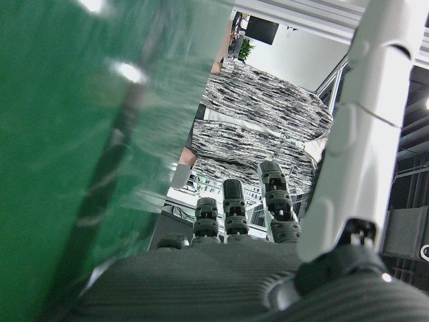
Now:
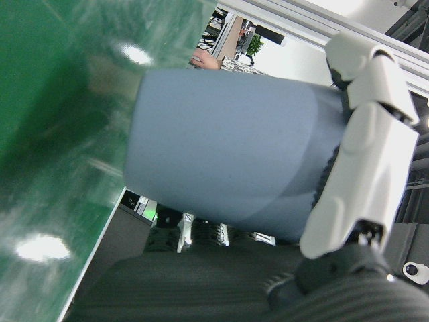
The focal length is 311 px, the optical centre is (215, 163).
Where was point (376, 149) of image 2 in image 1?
moved
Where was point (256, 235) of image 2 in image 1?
hidden
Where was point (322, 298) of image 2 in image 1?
on the gripper
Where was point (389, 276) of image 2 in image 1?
on the gripper
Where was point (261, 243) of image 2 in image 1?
on the gripper
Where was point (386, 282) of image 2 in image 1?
on the gripper
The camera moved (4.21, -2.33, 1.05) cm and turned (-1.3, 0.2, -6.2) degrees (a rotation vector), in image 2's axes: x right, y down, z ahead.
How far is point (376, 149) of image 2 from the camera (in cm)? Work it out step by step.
Same point in image 1: it moved, so can't triangulate
Depth by eye ≈ 7.3 cm
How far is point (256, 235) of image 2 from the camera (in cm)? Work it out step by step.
Same point in image 1: hidden, so can't triangulate
Depth by eye ≈ 15.0 cm
